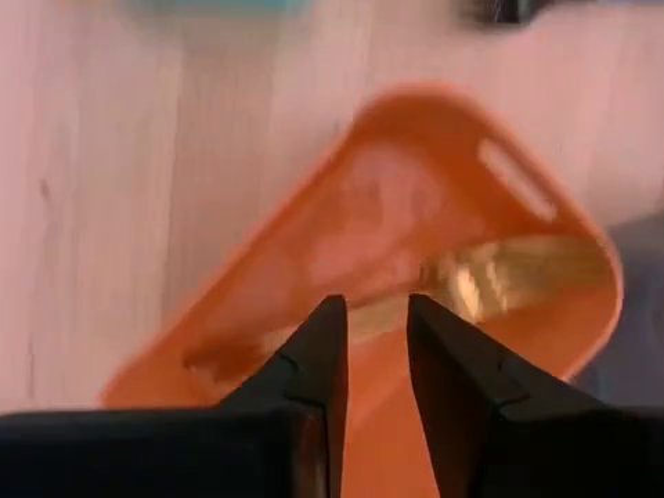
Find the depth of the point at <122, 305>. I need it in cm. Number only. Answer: 24.8
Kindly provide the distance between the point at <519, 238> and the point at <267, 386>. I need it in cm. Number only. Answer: 17.5
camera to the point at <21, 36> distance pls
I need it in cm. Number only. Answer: 21.9
